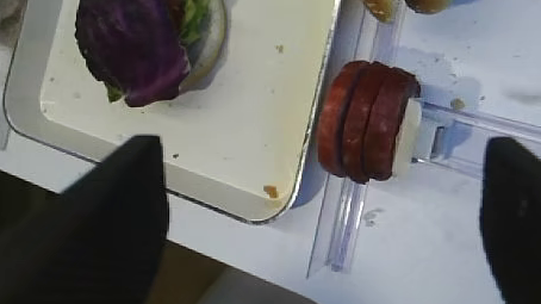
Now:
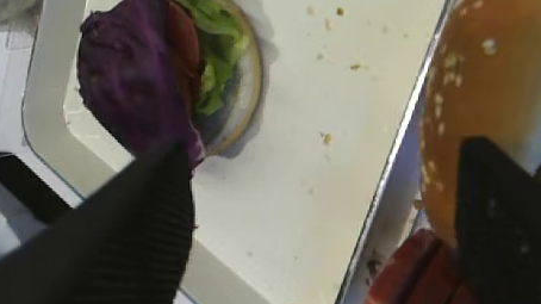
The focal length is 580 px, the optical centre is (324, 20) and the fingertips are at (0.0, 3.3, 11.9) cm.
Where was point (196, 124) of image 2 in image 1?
[182, 44]
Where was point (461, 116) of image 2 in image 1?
out of view
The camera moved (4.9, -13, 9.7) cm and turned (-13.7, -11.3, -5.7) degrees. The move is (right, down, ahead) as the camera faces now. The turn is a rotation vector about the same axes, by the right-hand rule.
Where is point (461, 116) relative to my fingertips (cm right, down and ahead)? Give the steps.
In image 1: out of view, so can't triangulate
Depth by eye ~ 13.7 cm
Right of the camera = (x - centre x) * depth / focal length = (461 - 324) * 13.7 / 580 = 3.2 cm
Down from the camera = (y - centre y) * depth / focal length = (116 - 20) * 13.7 / 580 = 2.3 cm
Offset = (right, down, depth) - fingertips = (3.2, 2.3, 13.7) - (0.0, 3.3, 11.9) = (3.2, -1.0, 1.8) cm
Between the fingers? no
